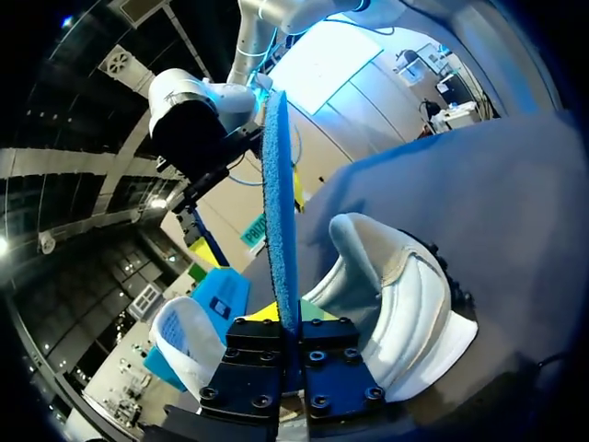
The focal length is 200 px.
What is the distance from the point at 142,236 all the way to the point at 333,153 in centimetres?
833.1

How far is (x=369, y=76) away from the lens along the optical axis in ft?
6.001

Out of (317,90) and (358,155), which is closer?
(317,90)

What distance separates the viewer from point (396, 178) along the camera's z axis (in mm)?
361

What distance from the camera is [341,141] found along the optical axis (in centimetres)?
200.4

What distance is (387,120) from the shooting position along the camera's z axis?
1983mm

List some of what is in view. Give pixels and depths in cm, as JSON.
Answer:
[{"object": "shoe", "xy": [405, 295], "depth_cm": 7.0}, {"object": "insole", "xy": [281, 212], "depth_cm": 6.9}]

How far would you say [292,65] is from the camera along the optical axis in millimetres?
1410

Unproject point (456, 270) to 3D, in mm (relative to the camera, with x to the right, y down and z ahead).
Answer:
(148, 40, 127)

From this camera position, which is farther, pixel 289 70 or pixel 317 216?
pixel 289 70

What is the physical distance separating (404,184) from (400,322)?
12.59 inches

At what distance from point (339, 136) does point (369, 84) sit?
93.2 centimetres

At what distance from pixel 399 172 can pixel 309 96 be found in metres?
1.680

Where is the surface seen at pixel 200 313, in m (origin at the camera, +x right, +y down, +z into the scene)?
(-0.062, 0.059, 0.110)

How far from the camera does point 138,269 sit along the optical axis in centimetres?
600.0

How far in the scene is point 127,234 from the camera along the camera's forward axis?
623.5cm

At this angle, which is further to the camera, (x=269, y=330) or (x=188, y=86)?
(x=188, y=86)

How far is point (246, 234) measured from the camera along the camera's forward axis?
176.8 cm
